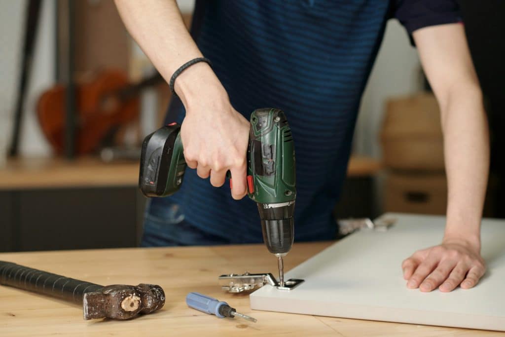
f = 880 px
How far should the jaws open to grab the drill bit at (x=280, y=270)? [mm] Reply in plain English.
The drill bit at (x=280, y=270) has a width of 6 mm.
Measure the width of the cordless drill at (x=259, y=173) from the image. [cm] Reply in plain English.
The span of the cordless drill at (x=259, y=173) from edge to edge is 19.1 cm.
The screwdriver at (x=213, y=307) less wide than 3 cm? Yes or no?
yes
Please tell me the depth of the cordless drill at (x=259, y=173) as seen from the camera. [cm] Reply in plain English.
From the viewpoint of this photo, the cordless drill at (x=259, y=173) is 104.4 cm away.
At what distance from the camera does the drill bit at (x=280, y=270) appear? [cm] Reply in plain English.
The drill bit at (x=280, y=270) lies at roughly 108.3 cm from the camera.
